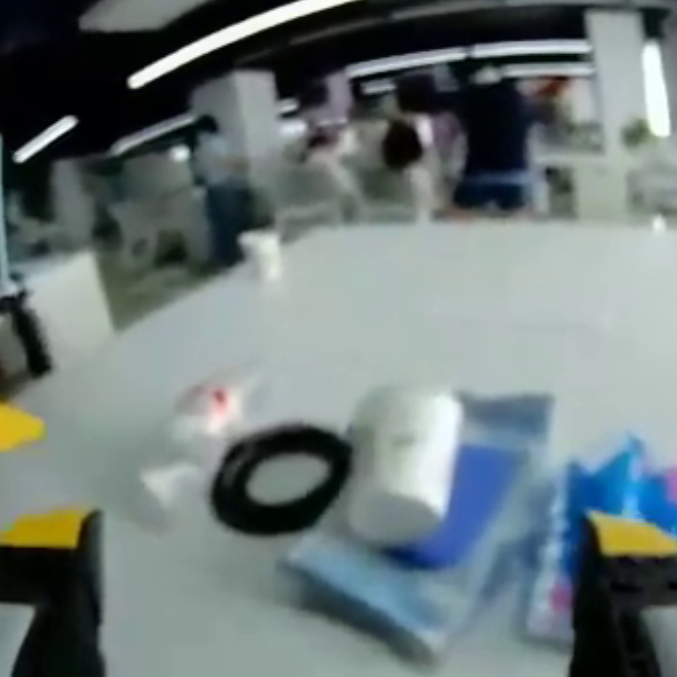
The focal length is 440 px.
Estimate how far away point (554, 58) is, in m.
4.291
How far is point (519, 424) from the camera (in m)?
0.305
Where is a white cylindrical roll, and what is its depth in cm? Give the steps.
Location: (404, 429)
Opposite edges: (352, 464), (451, 470)
Apparent size = √((451 − 352)² + (470 − 464)²) = 99 px
True size ≈ 5.6 cm
Distance = focal length × true size / apparent size = 440 × 5.6 / 99 = 24.9 cm
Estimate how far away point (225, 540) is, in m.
0.270
